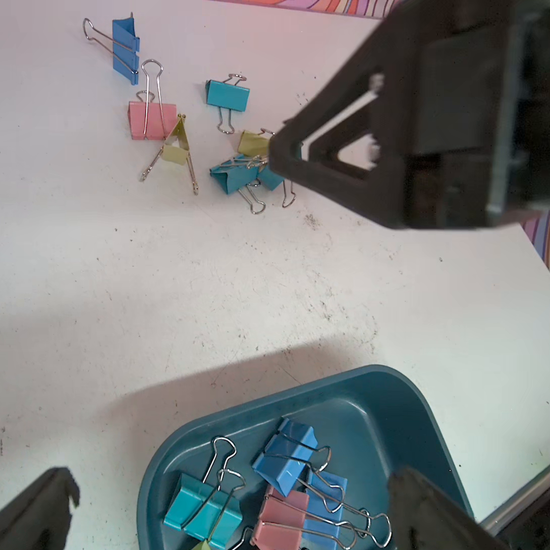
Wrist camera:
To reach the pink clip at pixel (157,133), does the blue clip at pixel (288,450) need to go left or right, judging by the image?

left

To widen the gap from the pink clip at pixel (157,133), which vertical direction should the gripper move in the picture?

down

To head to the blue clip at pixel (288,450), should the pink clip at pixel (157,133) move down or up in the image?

down

